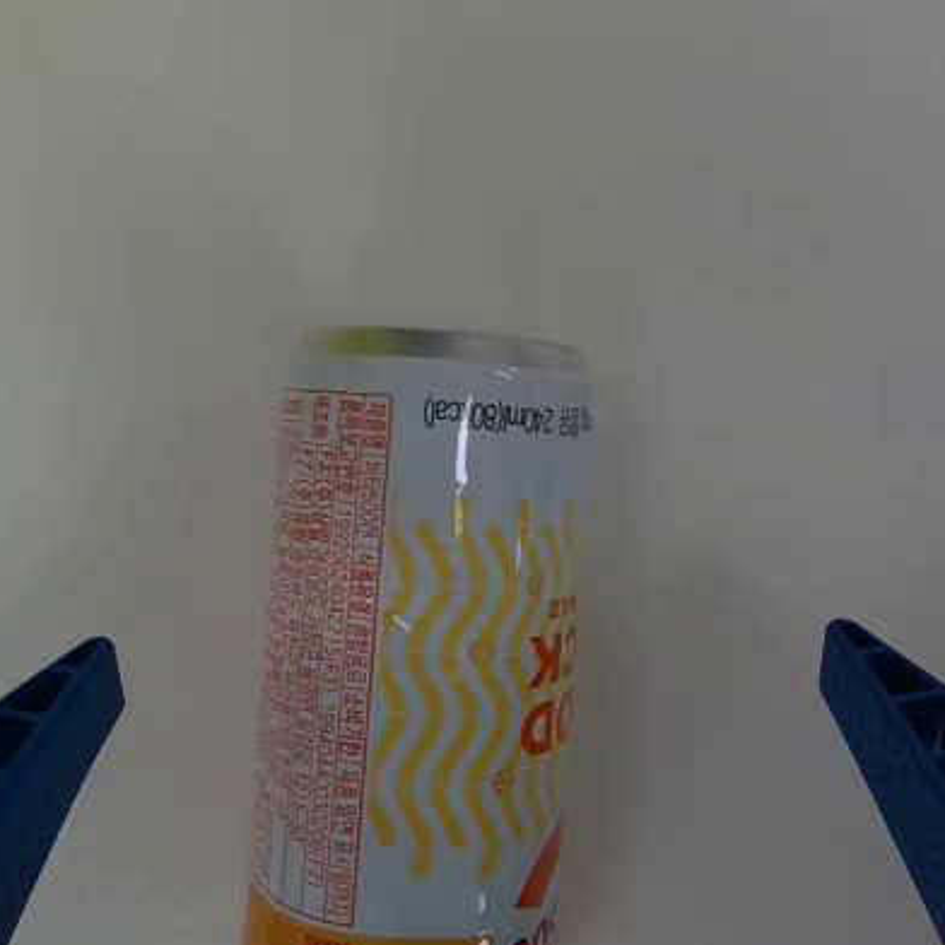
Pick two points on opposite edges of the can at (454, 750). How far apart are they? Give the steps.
True size ≈ 4.8 cm
Edge pixels: (258, 736), (561, 758)
Apparent size = √((561 - 258)² + (758 - 736)²) = 304 px
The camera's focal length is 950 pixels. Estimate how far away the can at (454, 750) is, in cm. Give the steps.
Depth = focal length × true size / apparent size = 950 × 4.8 / 304 = 15.0 cm
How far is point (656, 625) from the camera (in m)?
0.18
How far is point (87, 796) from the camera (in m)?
0.19
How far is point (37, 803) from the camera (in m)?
0.11
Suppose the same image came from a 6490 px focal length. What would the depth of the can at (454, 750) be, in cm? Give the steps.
Depth = focal length × true size / apparent size = 6490 × 4.8 / 304 = 102.5 cm
